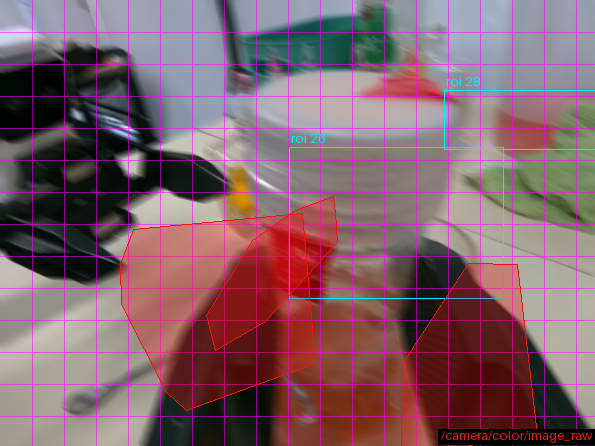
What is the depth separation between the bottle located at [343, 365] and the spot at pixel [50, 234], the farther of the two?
7.2 cm

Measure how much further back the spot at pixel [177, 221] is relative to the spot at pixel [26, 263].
25.1 cm

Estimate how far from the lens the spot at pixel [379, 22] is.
48.4 cm

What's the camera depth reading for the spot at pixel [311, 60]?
47.1 cm

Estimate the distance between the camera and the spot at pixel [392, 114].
6.1 cm

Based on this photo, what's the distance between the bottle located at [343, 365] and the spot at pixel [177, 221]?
36.7 cm

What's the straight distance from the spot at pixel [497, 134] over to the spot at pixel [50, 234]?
48.2 cm

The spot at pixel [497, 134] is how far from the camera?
46.2 cm

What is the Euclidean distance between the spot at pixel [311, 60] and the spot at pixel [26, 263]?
40.3 cm

